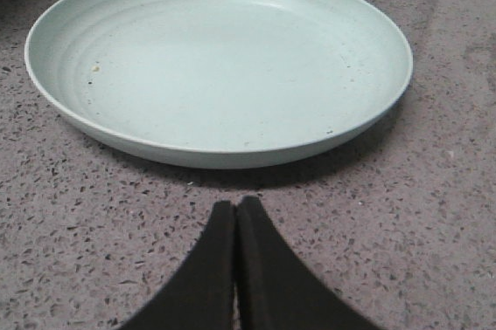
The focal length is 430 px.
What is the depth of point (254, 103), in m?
0.231
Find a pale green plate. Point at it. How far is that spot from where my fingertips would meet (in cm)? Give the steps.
Where the fingertips would meet: at (241, 231), depth ≈ 11.7 cm
Pale green plate: at (211, 67), depth ≈ 25.7 cm
Ahead = object depth - fingertip depth = 25.7 - 11.7 = 14.0 cm
Right of the fingertips ≈ -1.7 cm
Down from the fingertips ≈ -6.1 cm
Total distance = √(ahead² + right² + down²) = √(14.0² + (-1.7)² + (-6.1)²) = 15.4 cm
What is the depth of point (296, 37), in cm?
29.0
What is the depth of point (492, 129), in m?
0.228
